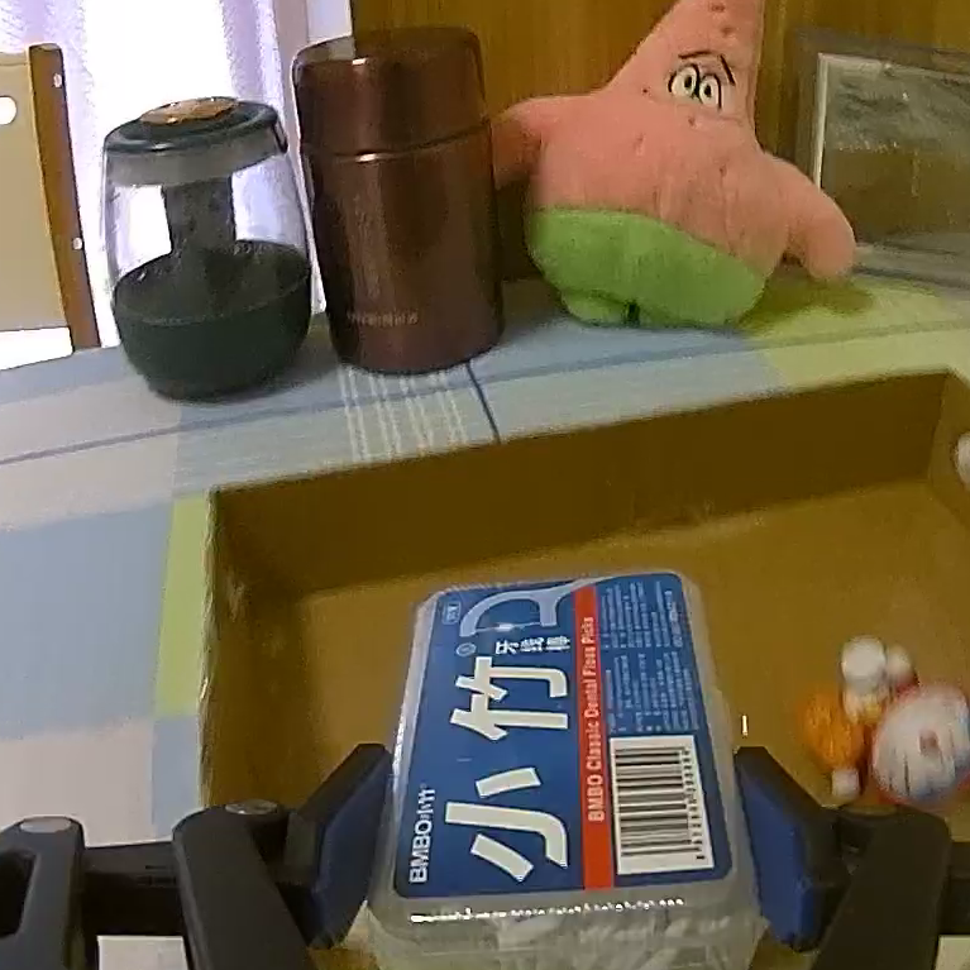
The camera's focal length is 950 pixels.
Query: Compared with the blue label, is the brown metal flask further right or left in the photo?
Result: left
Query: Using the brown metal flask as the baseline, is the blue label closer to the camera or farther from it?
Result: closer
Query: Is the blue label wider than 10cm across? Return a boolean.
Result: False
Query: Toward which side of the frame must the plush be moved to get to the brown metal flask? Say left or right.
Result: left
Query: Does the blue label have to move farther from or closer to the camera to get to the plush?
Result: farther
Query: With respect to the picture, does the plush head down or up to reach the blue label?
Result: down
